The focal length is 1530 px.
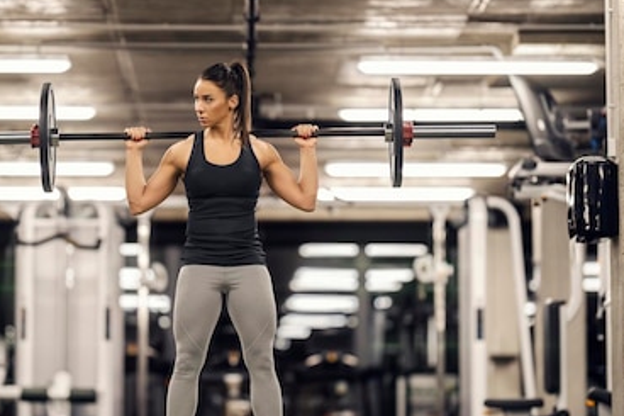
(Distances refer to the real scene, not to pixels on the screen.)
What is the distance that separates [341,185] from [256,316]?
13.2 metres

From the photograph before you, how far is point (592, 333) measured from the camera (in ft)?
48.5

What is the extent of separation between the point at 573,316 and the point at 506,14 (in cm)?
234

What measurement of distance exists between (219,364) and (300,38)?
5.73m

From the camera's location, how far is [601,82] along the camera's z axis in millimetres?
12949

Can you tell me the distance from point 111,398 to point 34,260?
1395mm

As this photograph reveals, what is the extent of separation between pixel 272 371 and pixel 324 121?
887 cm

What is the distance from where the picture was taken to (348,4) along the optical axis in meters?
10.6

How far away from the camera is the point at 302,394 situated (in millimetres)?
19353

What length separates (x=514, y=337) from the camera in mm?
16309

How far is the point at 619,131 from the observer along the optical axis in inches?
236

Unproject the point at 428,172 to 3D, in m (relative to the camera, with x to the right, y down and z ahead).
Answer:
(1.19, -0.37, 15.82)

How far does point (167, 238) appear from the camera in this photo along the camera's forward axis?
19800 mm

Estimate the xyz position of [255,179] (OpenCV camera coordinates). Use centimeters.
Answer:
(-18, -9, 481)

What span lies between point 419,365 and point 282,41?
7243 mm

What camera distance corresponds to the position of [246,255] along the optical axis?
15.9ft

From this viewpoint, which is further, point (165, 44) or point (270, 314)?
point (165, 44)

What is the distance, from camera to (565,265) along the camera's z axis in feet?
48.2

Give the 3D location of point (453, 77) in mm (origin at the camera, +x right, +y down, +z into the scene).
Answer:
(1155, -1066, 12593)

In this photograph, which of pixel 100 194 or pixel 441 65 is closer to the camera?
pixel 441 65

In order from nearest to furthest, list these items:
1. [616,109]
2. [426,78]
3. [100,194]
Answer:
1. [616,109]
2. [426,78]
3. [100,194]

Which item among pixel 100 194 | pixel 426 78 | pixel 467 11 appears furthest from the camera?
pixel 100 194

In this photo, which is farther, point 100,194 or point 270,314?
point 100,194
